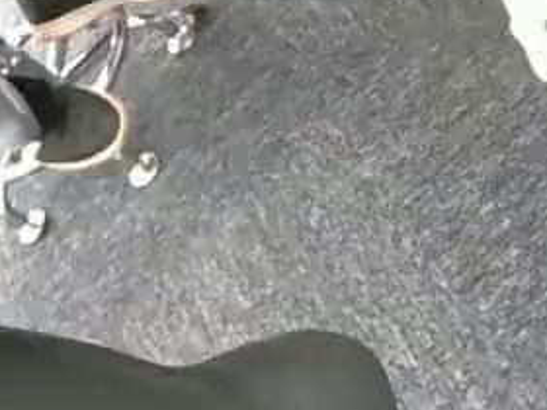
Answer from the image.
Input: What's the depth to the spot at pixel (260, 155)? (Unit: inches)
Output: Estimated at 34.0in.
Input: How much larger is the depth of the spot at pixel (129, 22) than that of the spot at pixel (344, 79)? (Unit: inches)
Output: 8.8in farther.
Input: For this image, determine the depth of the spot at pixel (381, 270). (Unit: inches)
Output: About 28.5in from the camera.
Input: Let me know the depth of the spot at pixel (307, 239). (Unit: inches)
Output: I'd say 30.9in.
